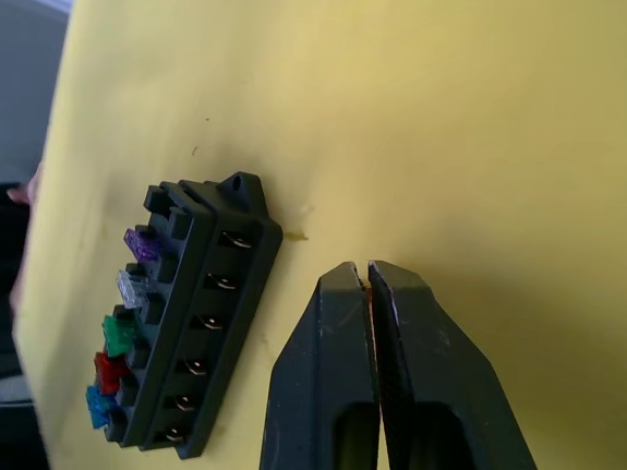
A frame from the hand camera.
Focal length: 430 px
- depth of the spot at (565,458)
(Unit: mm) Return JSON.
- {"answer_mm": 71}
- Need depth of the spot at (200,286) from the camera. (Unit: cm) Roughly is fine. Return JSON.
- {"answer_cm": 13}
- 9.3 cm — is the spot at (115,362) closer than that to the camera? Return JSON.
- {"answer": false}
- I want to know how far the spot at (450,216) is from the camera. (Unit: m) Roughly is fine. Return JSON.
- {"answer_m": 0.09}
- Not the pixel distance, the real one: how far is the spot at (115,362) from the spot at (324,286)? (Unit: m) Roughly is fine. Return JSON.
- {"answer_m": 0.11}
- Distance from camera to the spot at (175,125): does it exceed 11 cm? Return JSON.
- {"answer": true}
